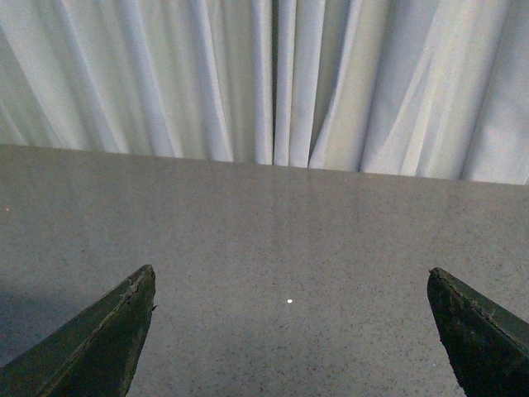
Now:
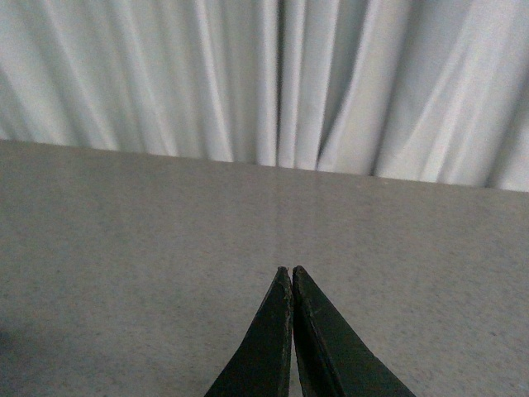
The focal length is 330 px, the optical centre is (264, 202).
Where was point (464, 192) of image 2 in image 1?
[439, 183]
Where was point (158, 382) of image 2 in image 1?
[175, 330]
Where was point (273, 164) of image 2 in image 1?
[269, 163]
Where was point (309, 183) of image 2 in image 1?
[302, 178]
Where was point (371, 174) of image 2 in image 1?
[357, 170]
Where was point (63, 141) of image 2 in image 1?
[78, 146]
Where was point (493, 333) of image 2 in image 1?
hidden
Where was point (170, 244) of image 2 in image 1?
[180, 228]
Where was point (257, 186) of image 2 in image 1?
[255, 181]
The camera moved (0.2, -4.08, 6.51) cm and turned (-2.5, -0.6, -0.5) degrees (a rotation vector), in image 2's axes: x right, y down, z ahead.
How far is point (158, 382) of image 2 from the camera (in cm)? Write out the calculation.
In image 1: (175, 330)
Lens distortion: small
Without the rotation = (175, 330) rotated by (2.5, 0.6, 0.5) degrees = (179, 313)
Parallax in y = 313 - 382 = -69 px
Pixels from centre = 313 - 202 = 111 px
Depth = (focal length * move down - pixels from centre * move ahead) / parallax = (330 * (-4.08) - 111 * 6.51) / (-69) = (-1346.4 - 722.61) / (-69) = -2069.01 / (-69) = 30.0 cm
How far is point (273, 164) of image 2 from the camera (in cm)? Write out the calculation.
In image 1: (269, 163)
Lens distortion: small
Without the rotation = (269, 163) rotated by (2.5, 0.6, 0.5) degrees = (273, 148)
Parallax in y = 148 - 164 = -16 px
Pixels from centre = 148 - 202 = -54 px
Depth = (focal length * move down - pixels from centre * move ahead) / parallax = (330 * (-4.08) - (-54) * 6.51) / (-16) = (-1346.4 - (-351.54)) / (-16) = -994.86 / (-16) = 62.2 cm
